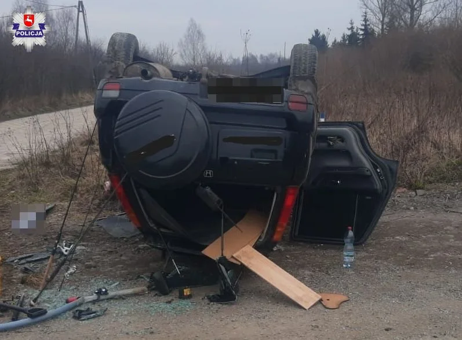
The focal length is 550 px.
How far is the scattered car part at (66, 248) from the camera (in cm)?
525.6
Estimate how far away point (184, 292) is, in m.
4.211
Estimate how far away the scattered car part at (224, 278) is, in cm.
412.1
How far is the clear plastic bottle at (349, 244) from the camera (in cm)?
512.9
